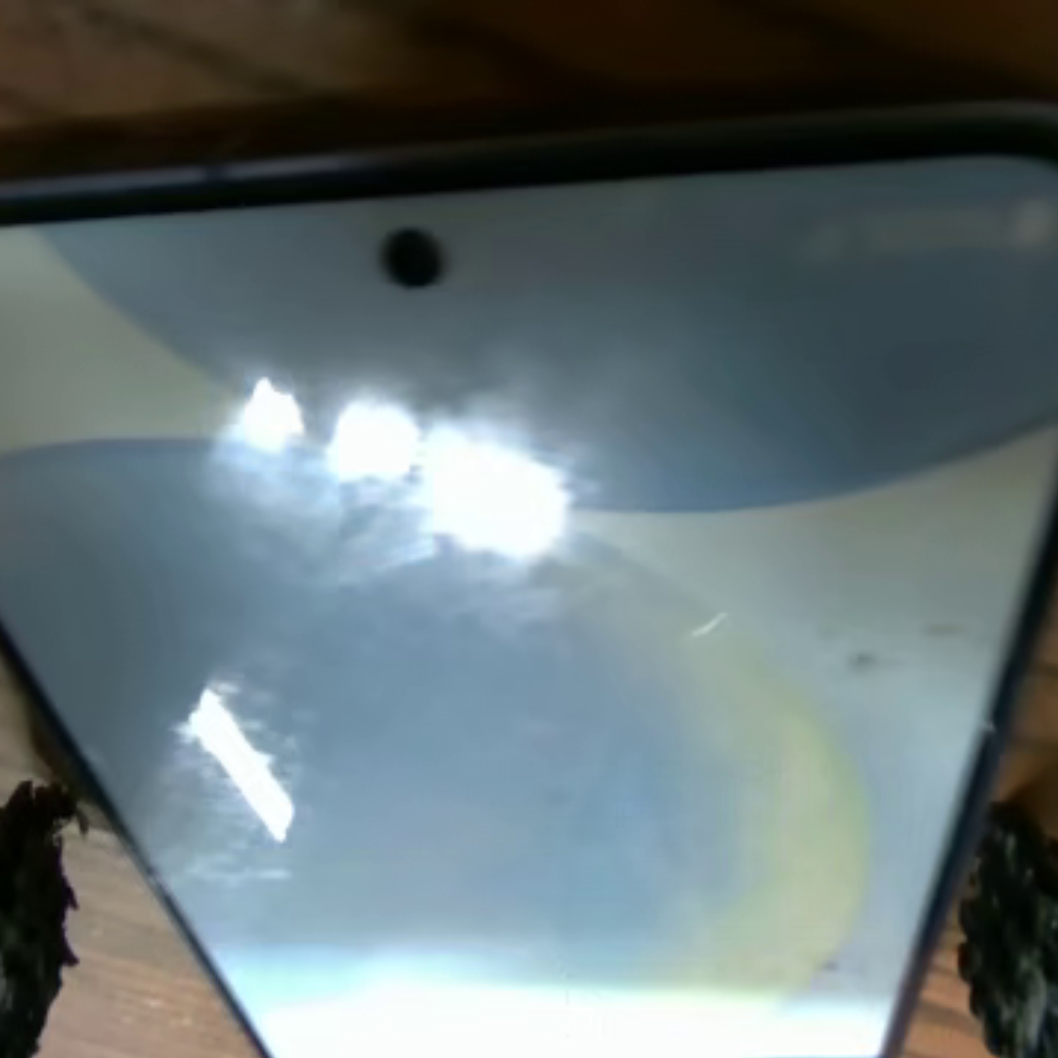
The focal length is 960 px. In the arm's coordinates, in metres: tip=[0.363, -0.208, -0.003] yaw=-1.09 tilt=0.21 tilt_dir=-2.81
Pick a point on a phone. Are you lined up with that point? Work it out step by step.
Phone: pixel (484, 473)
Where the gripper would land: (520, 871)
Offset right in the picture ≈ -0.002 m
Offset up in the picture ≈ 0.051 m
Picture right, in the arm's axes = (cos(yaw), sin(yaw)) = (cos(-1.09), sin(-1.09)) = (0.462, -0.887)
Picture up, in the arm's axes = (-sin(yaw), cos(yaw)) = (0.887, 0.462)
Move = offset right · picture right + offset up · picture up = -0.002 · (0.462, -0.887) + 0.051 · (0.887, 0.462) = (0.044, 0.025) m
Target = tip + move = (0.363, -0.208) + (0.044, 0.025) = (0.407, -0.183) m
Length of the move = √(0.044² + 0.025²) = 0.051 m
Lined up (within 0.02 m)? 0.051 ≥ 0.02, so no
